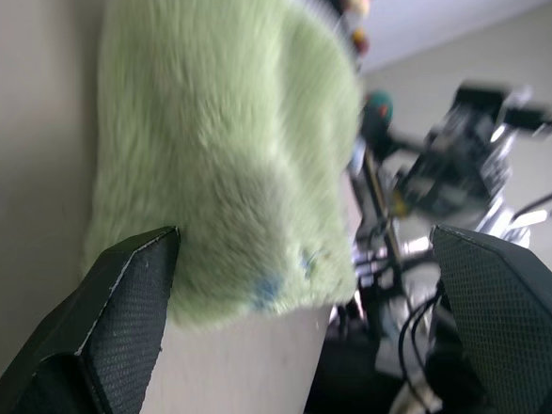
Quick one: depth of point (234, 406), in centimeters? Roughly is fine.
14

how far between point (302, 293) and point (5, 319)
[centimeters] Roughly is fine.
7

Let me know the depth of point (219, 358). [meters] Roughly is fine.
0.14

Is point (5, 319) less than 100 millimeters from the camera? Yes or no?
Yes.

